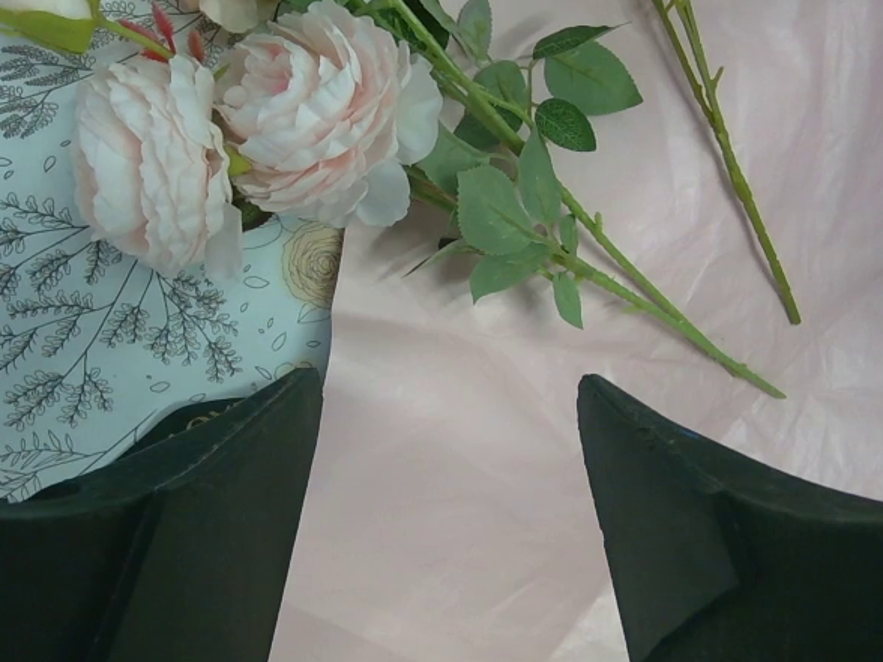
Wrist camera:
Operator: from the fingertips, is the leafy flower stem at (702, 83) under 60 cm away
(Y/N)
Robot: Y
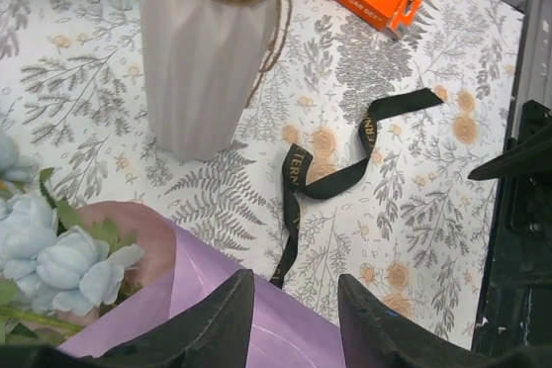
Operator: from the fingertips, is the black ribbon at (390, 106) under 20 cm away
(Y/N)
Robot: N
